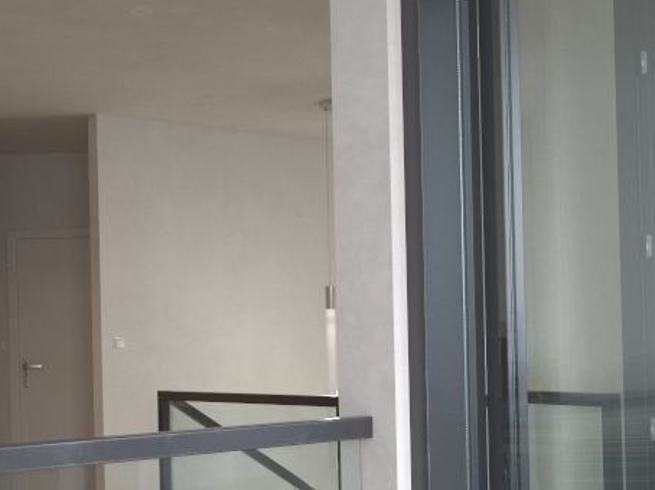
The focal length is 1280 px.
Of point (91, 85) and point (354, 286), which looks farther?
point (91, 85)

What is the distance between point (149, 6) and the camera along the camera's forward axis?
5.54 meters

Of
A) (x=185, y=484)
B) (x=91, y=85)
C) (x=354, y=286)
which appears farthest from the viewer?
(x=91, y=85)

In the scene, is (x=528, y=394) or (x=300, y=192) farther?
(x=300, y=192)

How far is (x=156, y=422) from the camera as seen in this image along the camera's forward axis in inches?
323

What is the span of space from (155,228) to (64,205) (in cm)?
166

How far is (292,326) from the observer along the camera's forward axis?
29.5ft

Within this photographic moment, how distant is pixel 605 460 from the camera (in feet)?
8.71

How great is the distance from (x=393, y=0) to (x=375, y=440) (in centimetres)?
102

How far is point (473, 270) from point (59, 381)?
7.13m

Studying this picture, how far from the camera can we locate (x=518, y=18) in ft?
9.47

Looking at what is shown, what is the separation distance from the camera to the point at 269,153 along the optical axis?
8961 millimetres

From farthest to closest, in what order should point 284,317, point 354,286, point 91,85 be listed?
point 284,317, point 91,85, point 354,286

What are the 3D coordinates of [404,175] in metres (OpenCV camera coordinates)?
(0.18, -0.16, 2.97)

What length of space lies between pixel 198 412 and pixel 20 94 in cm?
212

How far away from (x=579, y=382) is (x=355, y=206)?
2.26ft

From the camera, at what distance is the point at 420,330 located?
2918mm

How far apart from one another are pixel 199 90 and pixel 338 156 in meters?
4.41

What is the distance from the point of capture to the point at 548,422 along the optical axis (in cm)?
278

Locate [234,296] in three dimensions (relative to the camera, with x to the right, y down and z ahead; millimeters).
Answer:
(-625, 349, 8682)

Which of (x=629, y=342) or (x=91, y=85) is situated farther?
(x=91, y=85)

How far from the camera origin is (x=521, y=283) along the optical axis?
2853 mm

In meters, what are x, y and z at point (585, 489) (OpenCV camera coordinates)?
(0.55, 0.52, 2.69)
